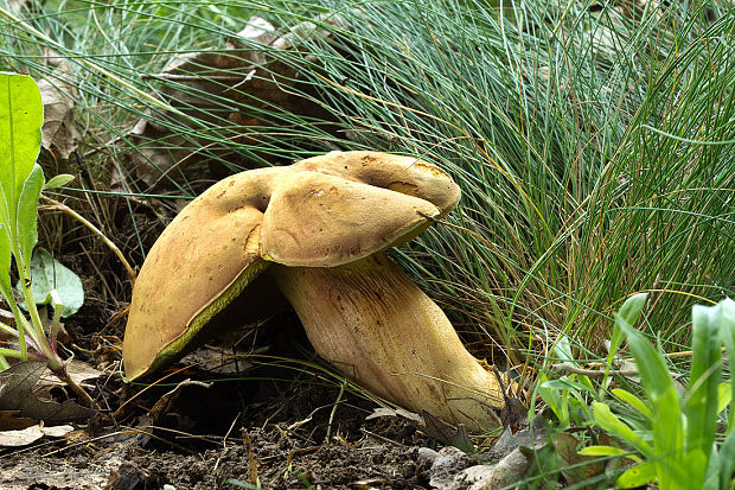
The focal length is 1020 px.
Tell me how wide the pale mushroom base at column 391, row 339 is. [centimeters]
4.2cm
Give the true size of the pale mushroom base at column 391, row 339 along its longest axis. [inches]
4.2in
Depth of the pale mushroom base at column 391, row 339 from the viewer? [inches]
15.5in
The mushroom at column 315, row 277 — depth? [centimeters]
40.4cm
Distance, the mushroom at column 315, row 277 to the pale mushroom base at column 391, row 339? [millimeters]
39mm
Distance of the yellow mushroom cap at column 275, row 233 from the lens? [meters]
0.373m
